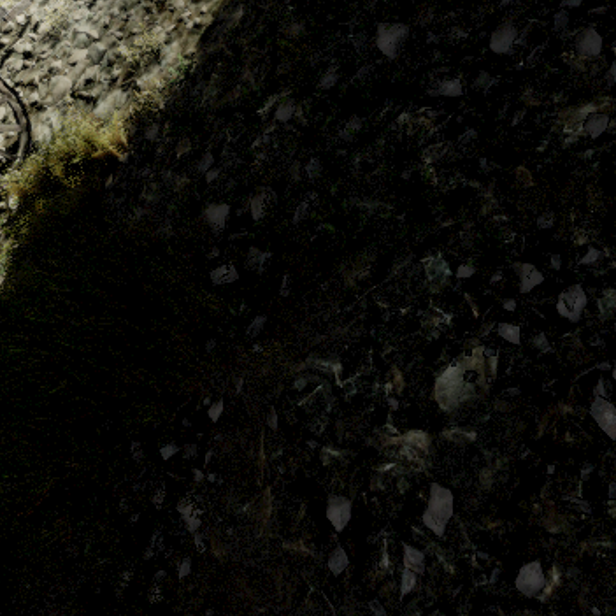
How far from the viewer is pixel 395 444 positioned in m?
2.59

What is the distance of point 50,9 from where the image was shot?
6068 mm

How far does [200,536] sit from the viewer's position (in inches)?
119

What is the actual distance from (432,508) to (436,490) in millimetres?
74

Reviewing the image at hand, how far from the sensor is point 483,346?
2492 millimetres

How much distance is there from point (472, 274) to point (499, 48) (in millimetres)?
1302

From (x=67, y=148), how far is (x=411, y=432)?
11.6 feet

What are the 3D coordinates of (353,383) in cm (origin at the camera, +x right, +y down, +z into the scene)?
(25, 38, 281)

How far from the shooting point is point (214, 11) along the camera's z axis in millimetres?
4496

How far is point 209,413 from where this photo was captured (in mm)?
3236

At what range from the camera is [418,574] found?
7.75 ft

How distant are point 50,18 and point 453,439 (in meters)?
5.59

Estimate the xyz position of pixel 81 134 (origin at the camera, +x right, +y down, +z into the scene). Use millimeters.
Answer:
(-1733, -1366, 4568)

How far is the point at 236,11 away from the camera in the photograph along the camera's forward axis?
4344 mm

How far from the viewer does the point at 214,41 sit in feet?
14.3

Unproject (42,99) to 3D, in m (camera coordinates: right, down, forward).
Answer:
(-2.44, -1.97, 5.51)
